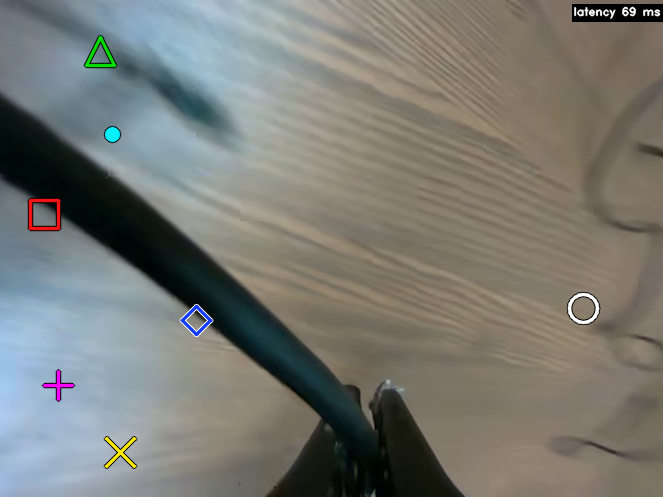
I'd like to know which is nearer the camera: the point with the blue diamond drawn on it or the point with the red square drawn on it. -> point with the red square drawn on it
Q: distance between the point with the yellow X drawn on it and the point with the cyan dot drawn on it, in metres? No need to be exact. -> 0.19
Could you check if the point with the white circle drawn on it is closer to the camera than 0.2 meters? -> no
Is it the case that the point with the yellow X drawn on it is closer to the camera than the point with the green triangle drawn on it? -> no
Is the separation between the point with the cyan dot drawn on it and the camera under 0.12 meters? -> no
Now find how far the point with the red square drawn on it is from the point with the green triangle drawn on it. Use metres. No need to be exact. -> 0.08
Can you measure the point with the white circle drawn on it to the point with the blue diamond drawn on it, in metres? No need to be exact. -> 0.45
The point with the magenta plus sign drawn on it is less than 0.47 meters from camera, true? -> yes
